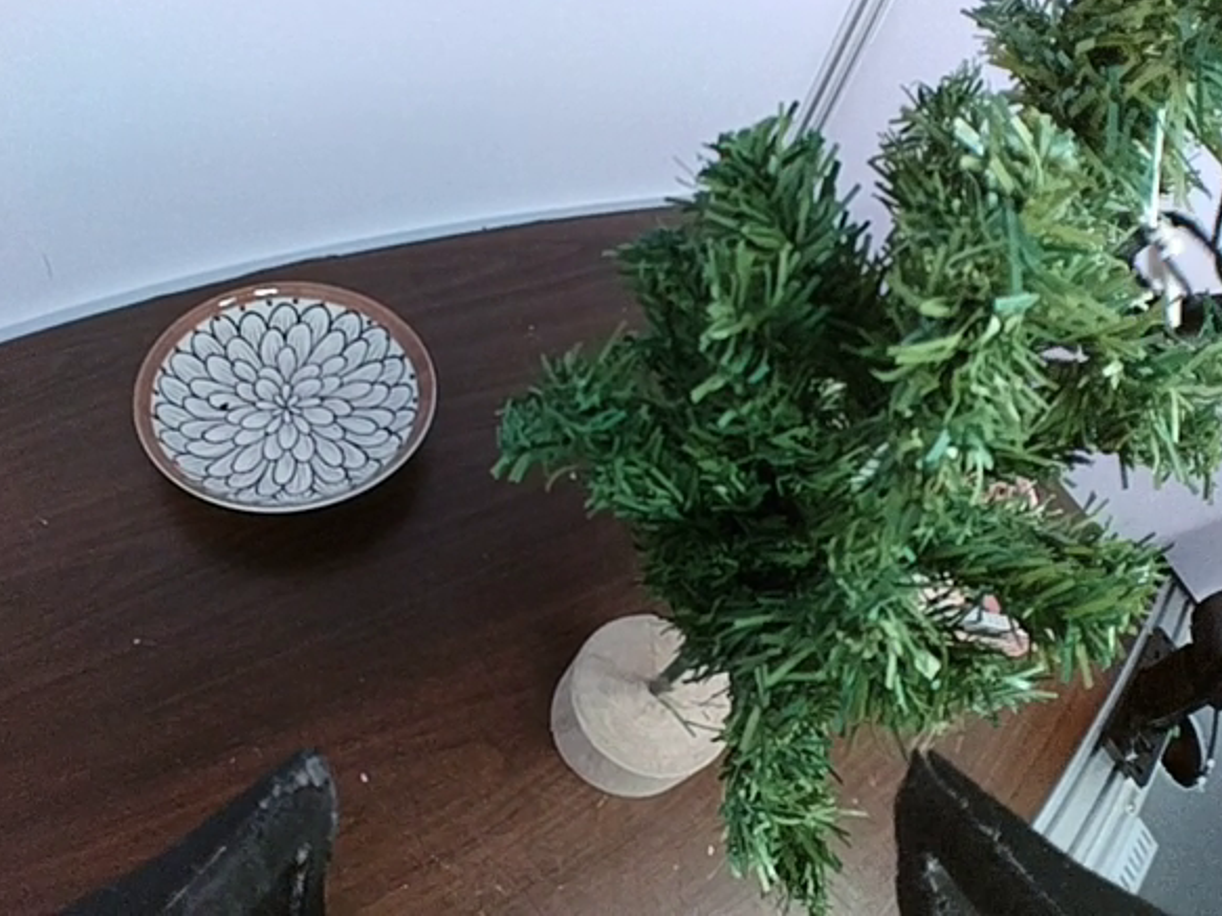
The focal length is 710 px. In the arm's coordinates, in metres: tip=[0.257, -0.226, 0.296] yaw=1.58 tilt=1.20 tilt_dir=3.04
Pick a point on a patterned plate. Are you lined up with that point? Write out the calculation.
Patterned plate: at (286, 397)
Where the gripper would land, going straight down: below the picture
Error right in the picture ≈ -0.166 m
Error up in the picture ≈ 0.307 m
Picture right, in the arm's axes = (cos(yaw), sin(yaw)) = (cos(1.58), sin(1.58)) = (-0.009, 1.000)
Picture up, in the arm's axes = (-sin(yaw), cos(yaw)) = (-1.000, -0.009)
Move = error right × picture right + error up × picture up = -0.166 × (-0.009, 1.000) + 0.307 × (-1.000, -0.009) = (-0.306, -0.169) m
Goal = tip + move = (0.257, -0.226) + (-0.306, -0.169) = (-0.049, -0.395) m
Distance to move = √((-0.306)² + (-0.169)²) = 0.350 m
Lined up (within 0.02 m)? 0.350 ≥ 0.02, so no
